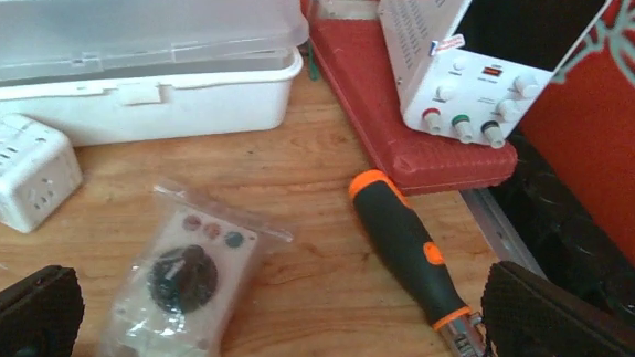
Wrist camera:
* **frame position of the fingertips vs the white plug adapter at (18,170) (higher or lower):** lower
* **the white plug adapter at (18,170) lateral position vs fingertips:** 17 cm left
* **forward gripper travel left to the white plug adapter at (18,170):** 16 cm
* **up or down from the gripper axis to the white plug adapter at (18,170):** down
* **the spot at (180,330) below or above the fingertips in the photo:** below
